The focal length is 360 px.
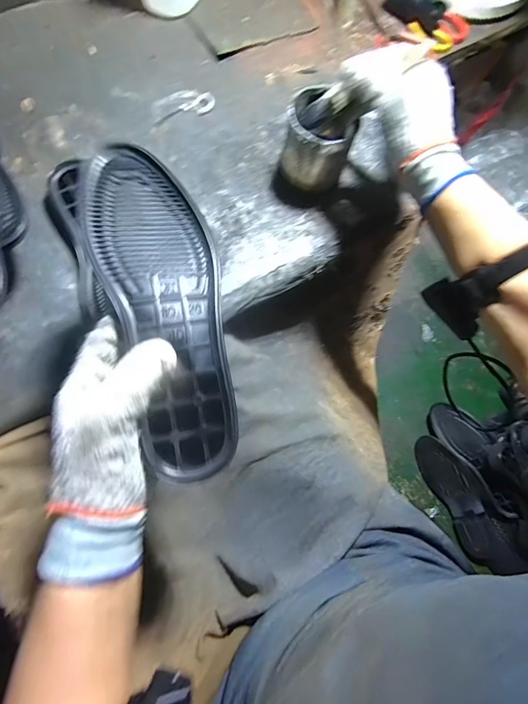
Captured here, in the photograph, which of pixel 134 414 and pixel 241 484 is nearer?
pixel 134 414

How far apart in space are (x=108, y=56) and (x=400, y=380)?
0.93m

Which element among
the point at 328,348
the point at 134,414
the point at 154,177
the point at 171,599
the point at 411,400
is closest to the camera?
the point at 134,414

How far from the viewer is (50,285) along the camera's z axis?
1.448ft

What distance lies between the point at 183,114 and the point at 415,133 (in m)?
0.34

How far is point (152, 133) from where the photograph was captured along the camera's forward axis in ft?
1.69

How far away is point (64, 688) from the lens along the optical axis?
0.22m

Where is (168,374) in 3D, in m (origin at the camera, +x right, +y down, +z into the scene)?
(-0.066, 0.015, 0.251)

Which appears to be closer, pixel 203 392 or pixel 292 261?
pixel 203 392

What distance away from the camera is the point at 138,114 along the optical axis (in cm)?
51.9

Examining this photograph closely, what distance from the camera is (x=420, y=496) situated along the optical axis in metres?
0.93

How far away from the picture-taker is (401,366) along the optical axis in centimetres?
101.3

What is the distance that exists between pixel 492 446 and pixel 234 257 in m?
0.78

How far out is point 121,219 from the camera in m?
0.30

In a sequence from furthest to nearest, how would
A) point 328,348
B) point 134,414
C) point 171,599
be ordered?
point 328,348 > point 171,599 > point 134,414

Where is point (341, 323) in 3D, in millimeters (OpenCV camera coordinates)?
(130, -48, 614)

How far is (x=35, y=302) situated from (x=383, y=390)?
2.763 ft

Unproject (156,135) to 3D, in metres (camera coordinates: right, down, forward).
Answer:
(-0.151, -0.305, 0.513)

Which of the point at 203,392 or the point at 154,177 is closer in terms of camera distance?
the point at 203,392

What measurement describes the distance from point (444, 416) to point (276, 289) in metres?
0.69

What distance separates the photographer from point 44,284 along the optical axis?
1.445ft

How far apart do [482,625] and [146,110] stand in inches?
25.97

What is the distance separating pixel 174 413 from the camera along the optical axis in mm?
262
